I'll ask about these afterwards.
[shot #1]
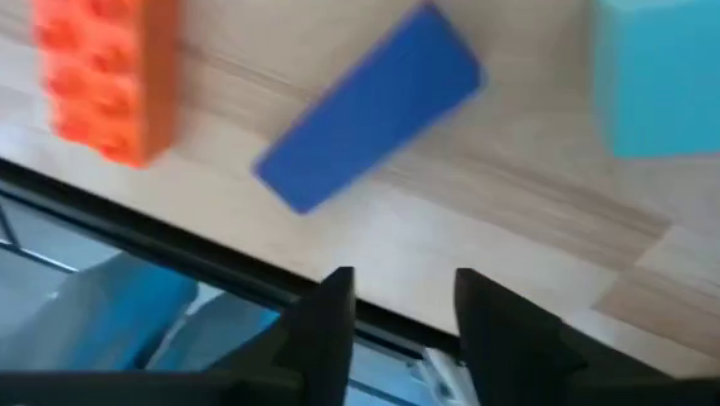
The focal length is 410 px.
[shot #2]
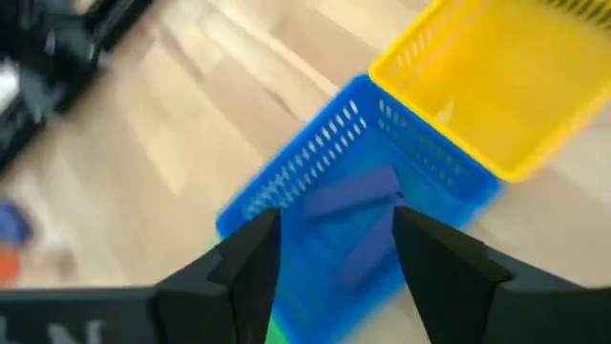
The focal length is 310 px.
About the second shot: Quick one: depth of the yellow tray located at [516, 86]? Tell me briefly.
22.6 centimeters or so.
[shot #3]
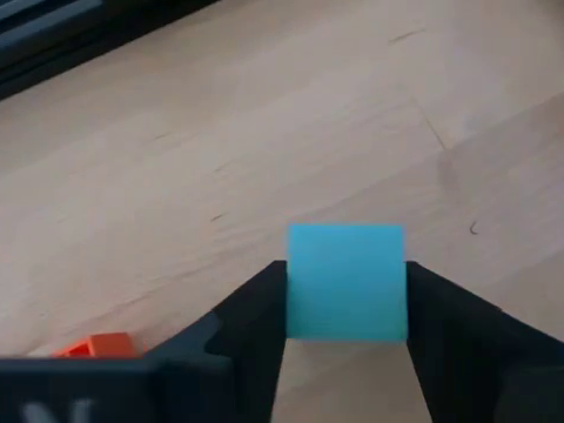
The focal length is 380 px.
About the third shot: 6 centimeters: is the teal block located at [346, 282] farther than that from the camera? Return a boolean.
True
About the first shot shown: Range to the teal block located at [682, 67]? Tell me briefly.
The camera is 6.9 centimeters from the teal block located at [682, 67].
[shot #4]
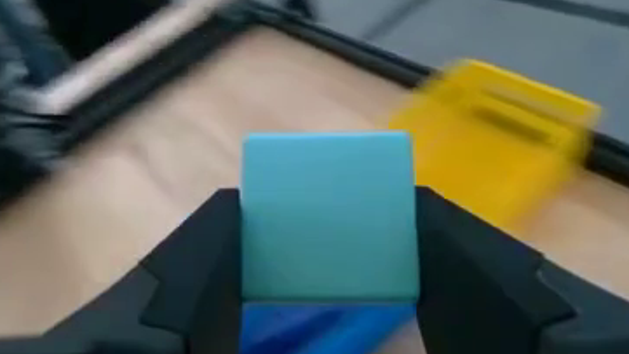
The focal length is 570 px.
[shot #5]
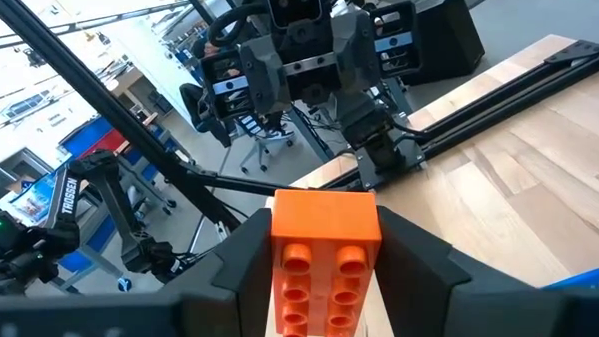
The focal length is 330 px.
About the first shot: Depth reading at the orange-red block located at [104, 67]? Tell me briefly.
11.7 centimeters.
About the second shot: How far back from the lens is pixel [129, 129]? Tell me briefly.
Roughly 35.9 centimeters from the viewpoint.
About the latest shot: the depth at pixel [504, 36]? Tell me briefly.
Somewhere near 246.0 centimeters.
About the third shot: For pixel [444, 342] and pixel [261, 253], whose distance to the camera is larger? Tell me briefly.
I think pixel [261, 253].
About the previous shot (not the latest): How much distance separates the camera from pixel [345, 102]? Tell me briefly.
I'd estimate 55.9 centimeters.
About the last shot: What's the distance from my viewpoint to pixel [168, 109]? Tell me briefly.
It's roughly 478.0 centimeters from the lens.
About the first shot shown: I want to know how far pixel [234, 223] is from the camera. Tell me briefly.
Close to 17.7 centimeters.
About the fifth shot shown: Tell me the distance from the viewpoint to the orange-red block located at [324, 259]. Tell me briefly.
Close to 9.3 centimeters.
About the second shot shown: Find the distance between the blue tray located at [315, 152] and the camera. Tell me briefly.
Roughly 23.8 centimeters.
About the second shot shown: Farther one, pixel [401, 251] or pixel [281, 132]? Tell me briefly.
Pixel [281, 132] is farther.
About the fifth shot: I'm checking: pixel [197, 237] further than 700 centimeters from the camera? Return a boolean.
False
